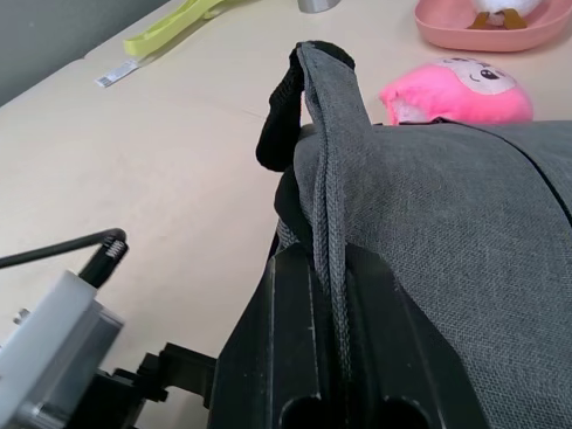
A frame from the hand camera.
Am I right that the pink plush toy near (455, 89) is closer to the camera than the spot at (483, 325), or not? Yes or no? No.
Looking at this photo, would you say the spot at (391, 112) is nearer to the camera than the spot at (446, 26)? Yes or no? Yes.
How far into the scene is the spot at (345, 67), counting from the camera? 12.6 cm.
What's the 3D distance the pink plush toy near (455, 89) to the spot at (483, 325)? 26.6 cm.
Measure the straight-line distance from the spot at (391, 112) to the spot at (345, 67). 23.6 cm.
